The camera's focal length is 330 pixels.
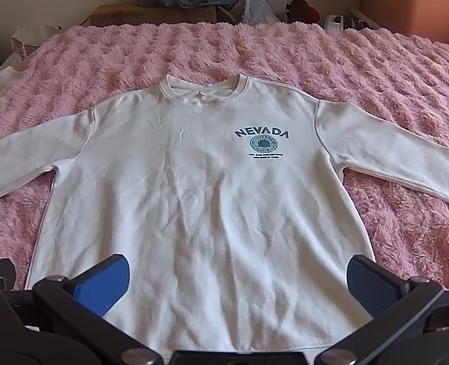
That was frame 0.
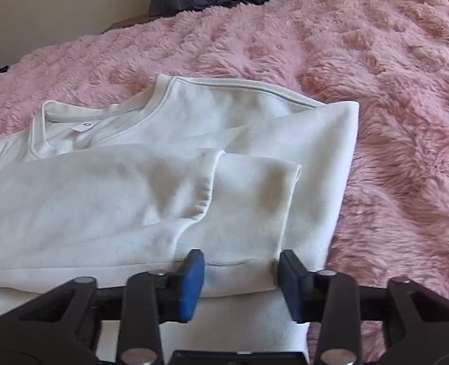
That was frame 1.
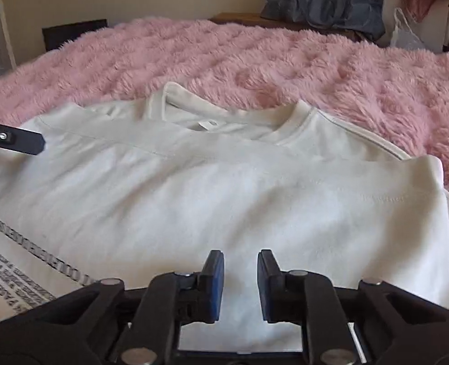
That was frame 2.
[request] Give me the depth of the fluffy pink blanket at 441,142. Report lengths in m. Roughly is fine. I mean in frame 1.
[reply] 0.19
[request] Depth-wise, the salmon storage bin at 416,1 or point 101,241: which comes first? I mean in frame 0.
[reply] point 101,241
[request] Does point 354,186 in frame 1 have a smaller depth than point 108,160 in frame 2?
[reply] yes
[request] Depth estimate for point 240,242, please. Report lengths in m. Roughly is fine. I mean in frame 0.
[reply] 0.46
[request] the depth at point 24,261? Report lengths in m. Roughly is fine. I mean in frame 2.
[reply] 0.22
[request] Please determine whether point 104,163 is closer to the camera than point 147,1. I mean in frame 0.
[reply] yes
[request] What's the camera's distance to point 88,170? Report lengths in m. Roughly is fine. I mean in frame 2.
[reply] 0.29
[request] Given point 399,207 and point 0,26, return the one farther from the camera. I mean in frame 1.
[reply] point 0,26
